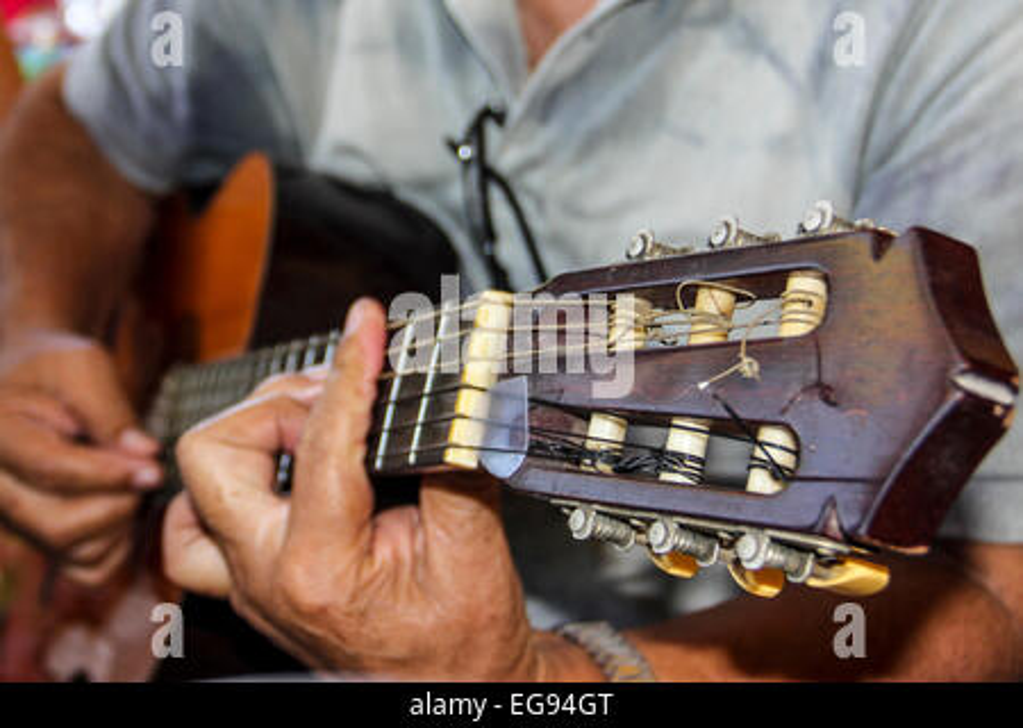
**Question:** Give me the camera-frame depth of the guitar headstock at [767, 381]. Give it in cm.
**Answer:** Maybe 46.1 centimeters.

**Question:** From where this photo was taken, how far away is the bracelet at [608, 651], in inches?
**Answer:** It's about 26.0 inches away.

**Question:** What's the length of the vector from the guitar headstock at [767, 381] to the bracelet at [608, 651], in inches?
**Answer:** My estimate is 9.5 inches.

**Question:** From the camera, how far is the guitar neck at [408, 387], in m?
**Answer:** About 0.590 meters.

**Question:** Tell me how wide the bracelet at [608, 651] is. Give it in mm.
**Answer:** I'd say 18 millimeters.

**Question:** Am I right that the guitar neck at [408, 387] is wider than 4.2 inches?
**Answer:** no

